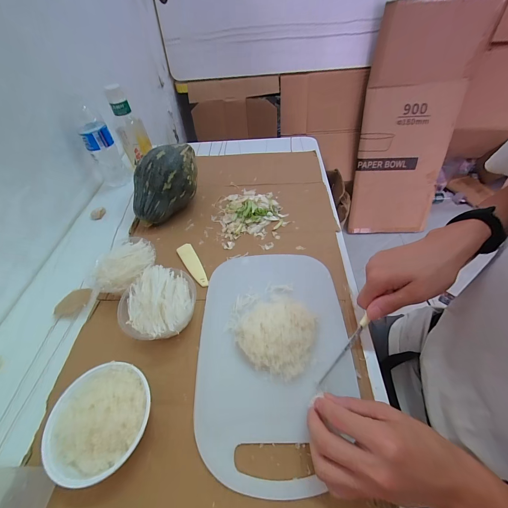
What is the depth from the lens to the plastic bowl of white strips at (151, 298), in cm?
37.1
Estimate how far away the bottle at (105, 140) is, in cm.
60.2
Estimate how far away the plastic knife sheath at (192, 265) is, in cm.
45.5
